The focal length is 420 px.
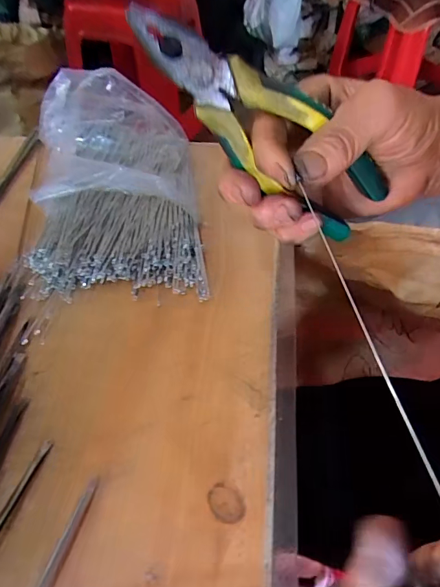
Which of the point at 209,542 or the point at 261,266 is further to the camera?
the point at 261,266

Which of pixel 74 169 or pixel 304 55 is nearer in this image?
pixel 74 169

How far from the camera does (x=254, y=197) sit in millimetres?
211

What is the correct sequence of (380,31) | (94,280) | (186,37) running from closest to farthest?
(186,37) → (94,280) → (380,31)

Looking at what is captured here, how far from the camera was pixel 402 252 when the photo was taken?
0.411m

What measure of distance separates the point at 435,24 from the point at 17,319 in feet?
4.908

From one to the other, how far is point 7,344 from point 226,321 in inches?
5.83

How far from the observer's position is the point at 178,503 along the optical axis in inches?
8.75

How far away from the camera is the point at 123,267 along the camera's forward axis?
0.317 metres

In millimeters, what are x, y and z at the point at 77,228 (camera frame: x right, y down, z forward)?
(-113, -52, 334)

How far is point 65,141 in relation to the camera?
0.372 meters

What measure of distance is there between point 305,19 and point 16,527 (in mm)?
2108

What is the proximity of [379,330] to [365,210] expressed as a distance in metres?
0.313

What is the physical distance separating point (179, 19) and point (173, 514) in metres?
1.498

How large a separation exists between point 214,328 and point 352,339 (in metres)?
0.342

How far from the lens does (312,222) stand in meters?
0.231

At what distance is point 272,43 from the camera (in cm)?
193.4

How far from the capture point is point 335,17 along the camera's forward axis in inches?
74.45

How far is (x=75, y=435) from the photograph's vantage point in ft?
0.810

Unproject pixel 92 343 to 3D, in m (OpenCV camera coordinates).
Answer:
(-0.087, 0.034, 0.287)

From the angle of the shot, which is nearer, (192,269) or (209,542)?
(209,542)

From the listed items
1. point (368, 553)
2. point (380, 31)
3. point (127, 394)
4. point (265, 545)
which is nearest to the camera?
point (368, 553)

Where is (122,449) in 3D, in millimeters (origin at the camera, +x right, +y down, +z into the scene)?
(-56, 89, 240)
